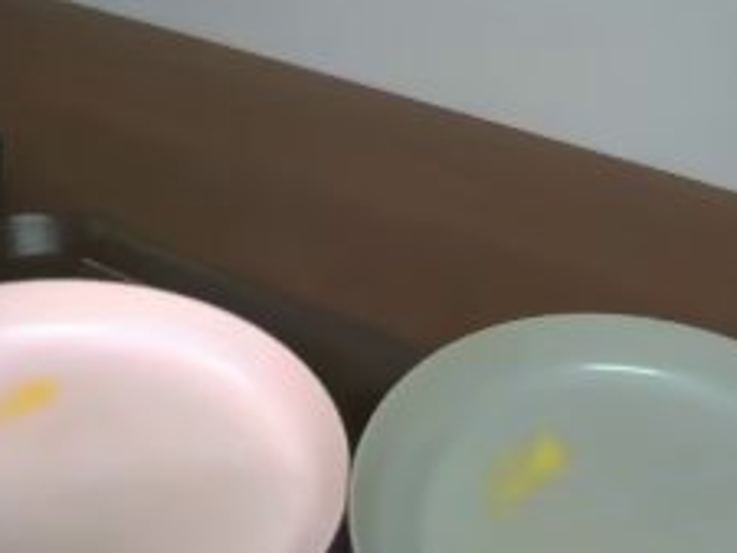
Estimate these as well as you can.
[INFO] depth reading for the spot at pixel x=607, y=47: 24 inches
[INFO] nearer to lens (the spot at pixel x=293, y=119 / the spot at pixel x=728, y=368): the spot at pixel x=728, y=368
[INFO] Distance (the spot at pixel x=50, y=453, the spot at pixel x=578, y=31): 16 inches
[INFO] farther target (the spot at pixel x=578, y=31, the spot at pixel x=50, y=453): the spot at pixel x=578, y=31
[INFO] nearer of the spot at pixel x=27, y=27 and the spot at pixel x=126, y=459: the spot at pixel x=126, y=459
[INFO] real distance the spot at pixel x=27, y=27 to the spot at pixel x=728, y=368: 21 inches
